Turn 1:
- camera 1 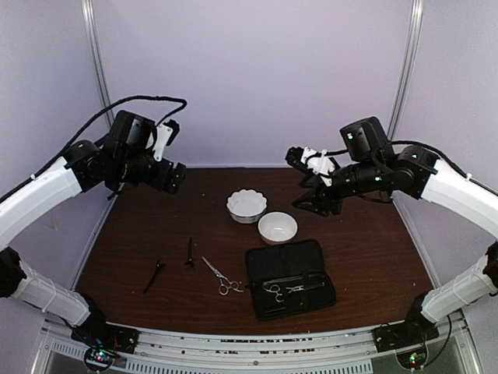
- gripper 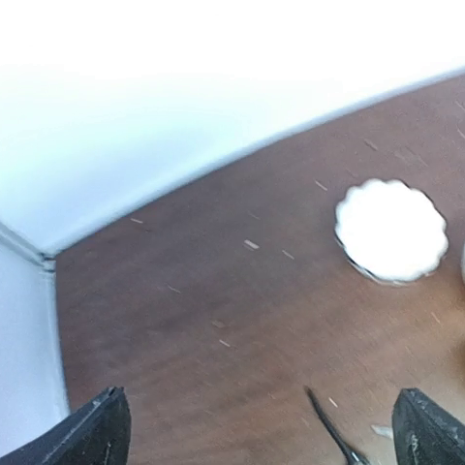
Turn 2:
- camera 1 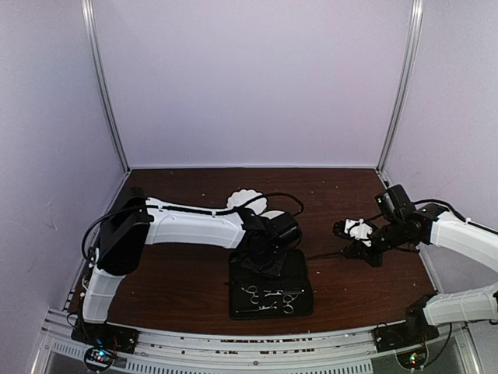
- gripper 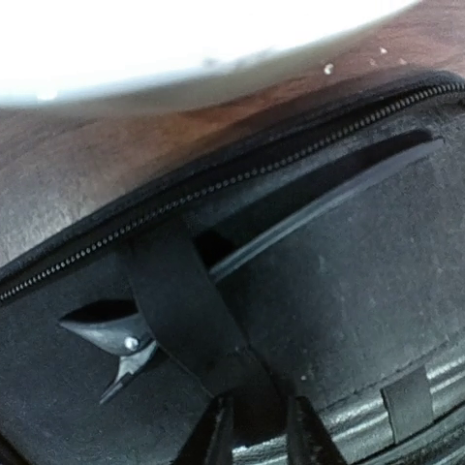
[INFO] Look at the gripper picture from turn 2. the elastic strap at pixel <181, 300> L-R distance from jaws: left by 0.8 inches
